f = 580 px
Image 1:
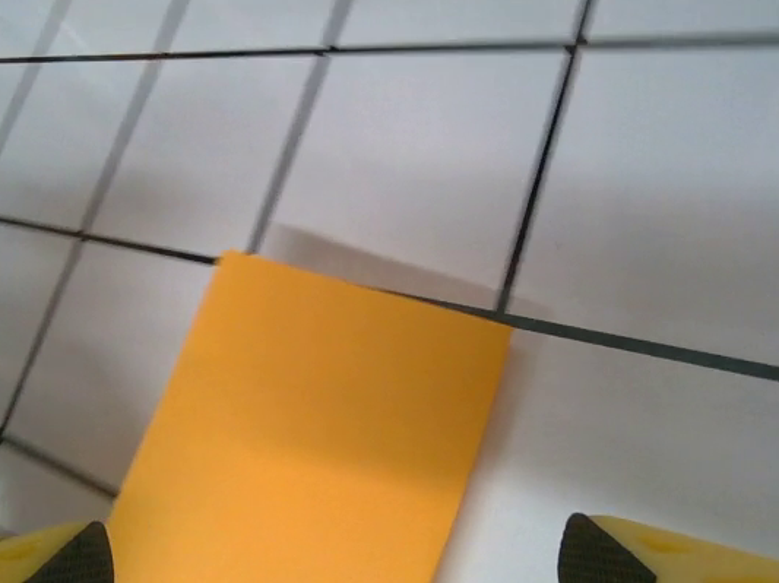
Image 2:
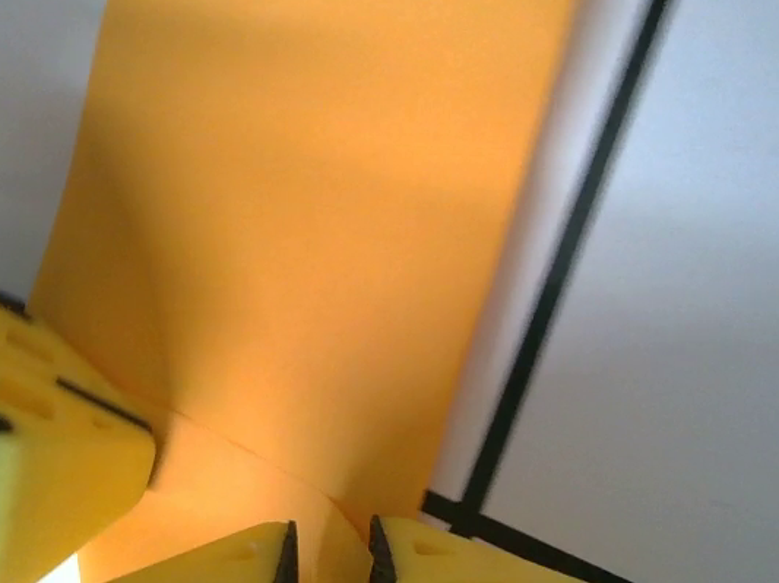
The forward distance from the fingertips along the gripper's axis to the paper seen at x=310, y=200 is 3.9cm.
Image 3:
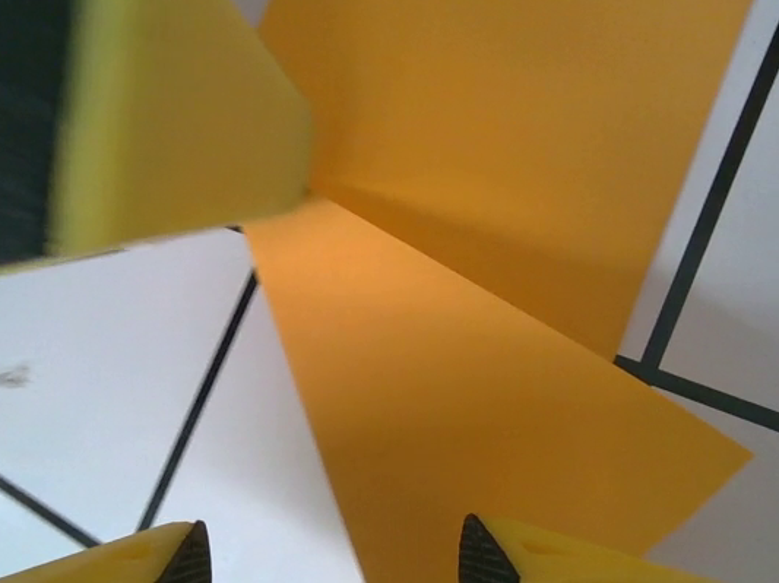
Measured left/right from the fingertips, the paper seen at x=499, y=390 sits 3.9cm right.
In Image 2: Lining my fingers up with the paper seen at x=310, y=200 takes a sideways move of 0.4cm left.
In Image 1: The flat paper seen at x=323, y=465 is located 8.6cm from the end effector's fingertips.
